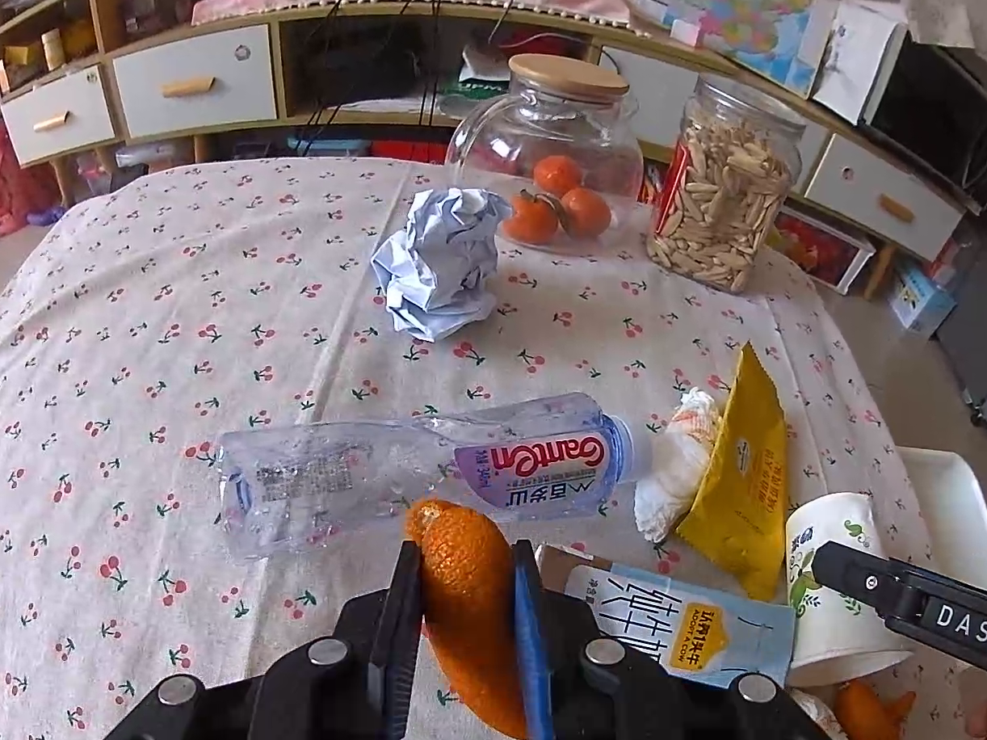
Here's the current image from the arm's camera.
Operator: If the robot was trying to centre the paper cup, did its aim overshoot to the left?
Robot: Yes.
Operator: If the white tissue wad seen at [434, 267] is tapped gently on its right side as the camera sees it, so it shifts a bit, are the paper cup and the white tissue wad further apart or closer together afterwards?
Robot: Further apart.
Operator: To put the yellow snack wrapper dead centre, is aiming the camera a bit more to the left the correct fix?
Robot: No.
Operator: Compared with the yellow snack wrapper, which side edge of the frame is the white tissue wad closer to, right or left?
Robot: Left.
